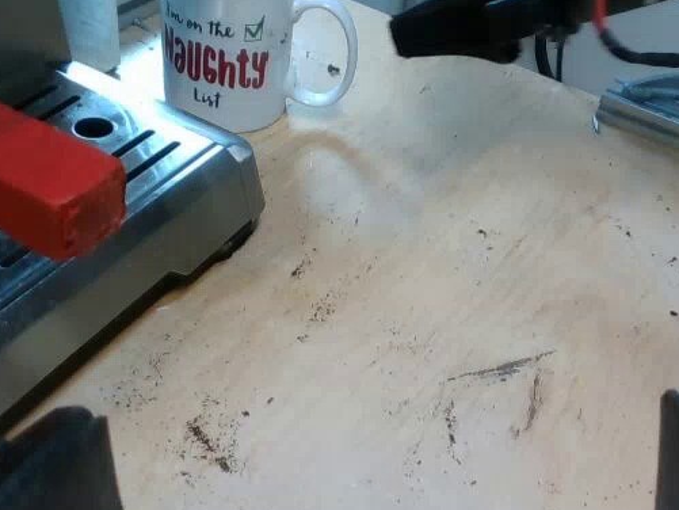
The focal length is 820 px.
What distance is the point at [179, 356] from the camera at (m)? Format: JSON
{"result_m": 0.39}
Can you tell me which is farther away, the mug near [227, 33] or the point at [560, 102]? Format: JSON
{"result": "point at [560, 102]"}
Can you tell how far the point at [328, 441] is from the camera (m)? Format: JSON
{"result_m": 0.36}
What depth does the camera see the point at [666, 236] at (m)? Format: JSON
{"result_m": 0.51}
